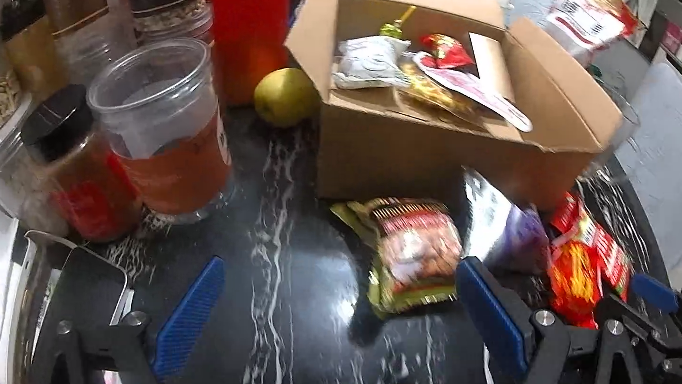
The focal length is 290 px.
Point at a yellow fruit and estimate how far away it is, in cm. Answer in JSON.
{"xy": [287, 96], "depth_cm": 23.6}
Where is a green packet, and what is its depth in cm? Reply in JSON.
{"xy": [410, 251], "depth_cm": 14.7}
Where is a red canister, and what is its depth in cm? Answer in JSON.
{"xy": [249, 9], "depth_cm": 20.9}
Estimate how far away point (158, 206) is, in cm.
17.7
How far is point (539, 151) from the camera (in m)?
0.162
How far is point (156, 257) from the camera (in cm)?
17.4
